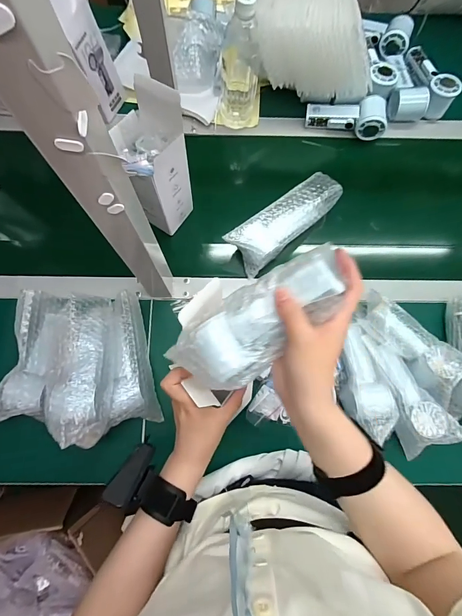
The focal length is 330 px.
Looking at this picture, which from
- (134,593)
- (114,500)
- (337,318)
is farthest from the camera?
(114,500)

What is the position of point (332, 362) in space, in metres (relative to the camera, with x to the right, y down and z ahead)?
(0.087, 0.047, 0.286)

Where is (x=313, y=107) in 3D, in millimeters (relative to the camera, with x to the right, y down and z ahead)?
(162, -392, 653)

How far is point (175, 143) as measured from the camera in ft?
1.507

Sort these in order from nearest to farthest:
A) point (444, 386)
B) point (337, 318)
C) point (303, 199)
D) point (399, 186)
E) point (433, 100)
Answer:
point (337, 318)
point (444, 386)
point (303, 199)
point (433, 100)
point (399, 186)

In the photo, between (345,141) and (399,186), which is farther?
(399,186)

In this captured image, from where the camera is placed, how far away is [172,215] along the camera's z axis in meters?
0.581

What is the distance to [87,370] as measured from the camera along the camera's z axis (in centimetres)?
45.1

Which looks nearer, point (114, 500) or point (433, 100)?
point (114, 500)

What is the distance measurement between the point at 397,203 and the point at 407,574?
1372 mm

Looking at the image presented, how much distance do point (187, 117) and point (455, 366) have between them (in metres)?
0.653

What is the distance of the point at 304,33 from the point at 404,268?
0.646 m

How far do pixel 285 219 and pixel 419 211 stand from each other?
103.8 cm

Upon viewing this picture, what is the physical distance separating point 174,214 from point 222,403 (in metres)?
0.354

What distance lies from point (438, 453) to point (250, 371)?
47.9 cm

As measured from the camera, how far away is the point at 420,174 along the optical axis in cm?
125.5

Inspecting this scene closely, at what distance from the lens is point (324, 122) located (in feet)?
2.167

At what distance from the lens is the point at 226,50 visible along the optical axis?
1.842 feet

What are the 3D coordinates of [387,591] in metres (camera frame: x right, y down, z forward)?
(0.100, 0.181, 0.214)

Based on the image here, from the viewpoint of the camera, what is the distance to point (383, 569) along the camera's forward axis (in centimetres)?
31.7

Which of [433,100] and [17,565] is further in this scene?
[17,565]

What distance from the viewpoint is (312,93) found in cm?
61.9

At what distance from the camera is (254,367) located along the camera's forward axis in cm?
30.6
